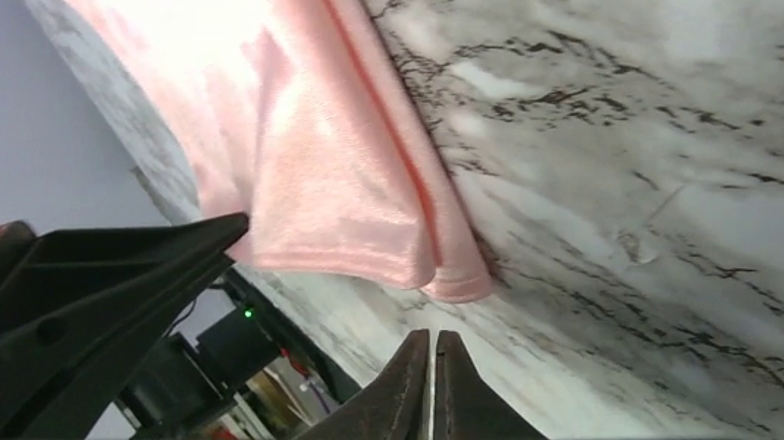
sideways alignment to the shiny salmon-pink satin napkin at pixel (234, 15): 56 millimeters left
